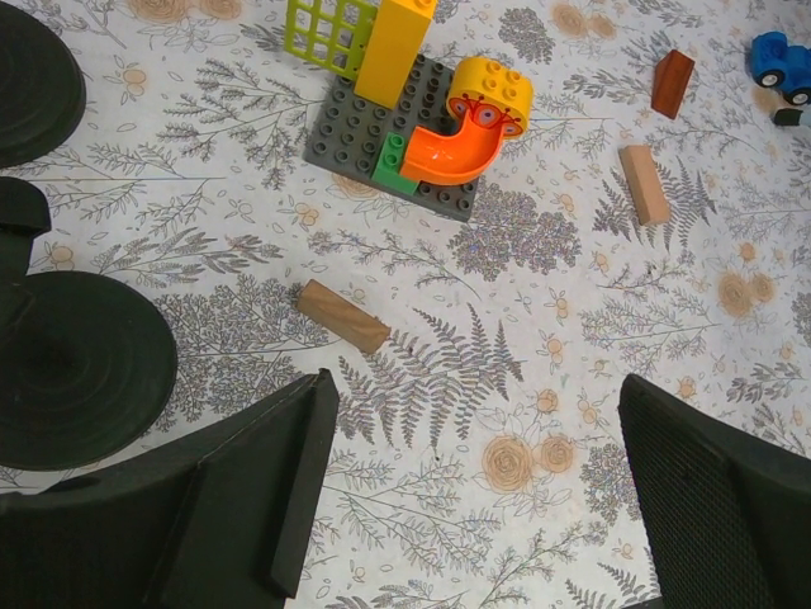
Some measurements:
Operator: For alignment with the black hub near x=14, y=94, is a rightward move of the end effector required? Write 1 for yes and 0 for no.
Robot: 0
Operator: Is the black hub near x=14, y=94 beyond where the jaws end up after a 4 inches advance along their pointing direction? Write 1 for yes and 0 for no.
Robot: 1
